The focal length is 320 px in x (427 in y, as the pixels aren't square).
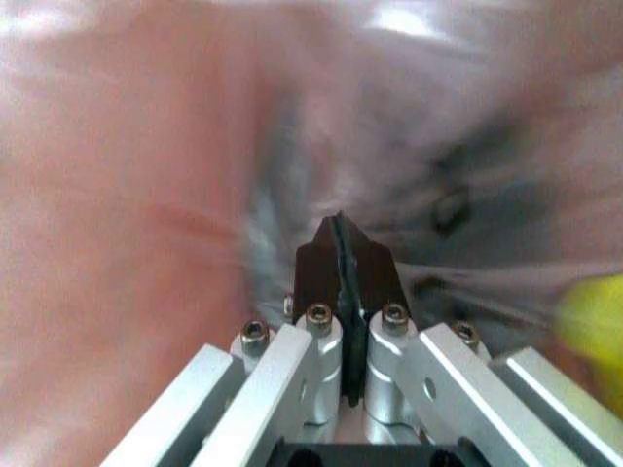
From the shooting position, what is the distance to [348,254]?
114 mm
